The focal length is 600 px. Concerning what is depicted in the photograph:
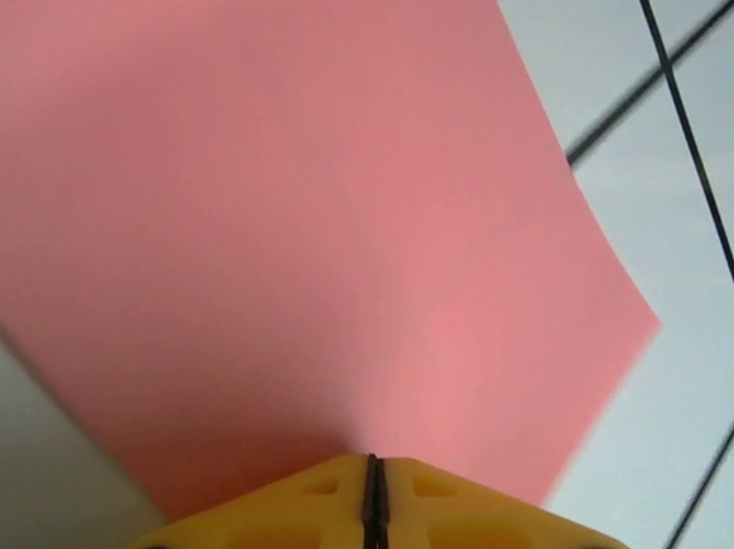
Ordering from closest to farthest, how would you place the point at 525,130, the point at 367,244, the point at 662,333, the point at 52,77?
the point at 52,77 < the point at 367,244 < the point at 525,130 < the point at 662,333

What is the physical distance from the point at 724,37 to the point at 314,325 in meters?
0.15

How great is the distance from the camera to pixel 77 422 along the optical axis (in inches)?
2.86

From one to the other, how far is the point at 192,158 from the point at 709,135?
5.56 inches

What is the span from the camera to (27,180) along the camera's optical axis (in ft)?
0.23

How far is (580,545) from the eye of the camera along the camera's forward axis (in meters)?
0.06

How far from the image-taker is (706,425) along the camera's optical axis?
0.16m

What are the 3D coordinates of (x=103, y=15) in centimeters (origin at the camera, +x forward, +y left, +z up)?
(7.3, 3.3, 3.2)

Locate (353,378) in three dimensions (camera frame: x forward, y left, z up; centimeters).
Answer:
(9.5, 0.2, -1.7)

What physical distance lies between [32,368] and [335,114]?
54 millimetres

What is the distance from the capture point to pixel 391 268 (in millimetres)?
99

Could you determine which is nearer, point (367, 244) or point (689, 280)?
point (367, 244)

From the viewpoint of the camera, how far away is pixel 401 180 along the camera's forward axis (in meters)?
0.10

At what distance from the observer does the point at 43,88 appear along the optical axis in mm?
70

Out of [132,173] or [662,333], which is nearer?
[132,173]

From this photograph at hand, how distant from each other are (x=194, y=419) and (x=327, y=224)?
34mm

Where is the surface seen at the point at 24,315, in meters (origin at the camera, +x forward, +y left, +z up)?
(0.069, 0.040, -0.005)

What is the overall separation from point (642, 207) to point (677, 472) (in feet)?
0.23

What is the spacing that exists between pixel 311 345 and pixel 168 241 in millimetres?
26

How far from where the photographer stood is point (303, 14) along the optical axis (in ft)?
0.29

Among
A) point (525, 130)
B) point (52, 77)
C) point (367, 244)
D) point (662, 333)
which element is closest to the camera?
point (52, 77)

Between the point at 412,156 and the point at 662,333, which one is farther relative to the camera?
the point at 662,333

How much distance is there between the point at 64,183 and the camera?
7.1 cm
